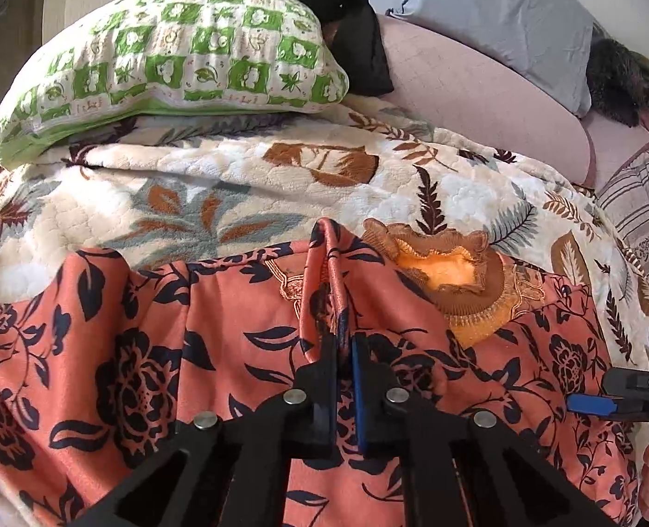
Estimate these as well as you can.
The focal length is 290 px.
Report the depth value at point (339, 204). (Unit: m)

approximately 0.255 m

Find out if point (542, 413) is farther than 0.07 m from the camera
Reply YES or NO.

YES

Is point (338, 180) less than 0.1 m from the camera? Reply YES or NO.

NO

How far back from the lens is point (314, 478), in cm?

approximately 11.0 cm

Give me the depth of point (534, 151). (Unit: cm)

approximately 45.5 cm

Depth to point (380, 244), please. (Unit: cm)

approximately 22.1 cm

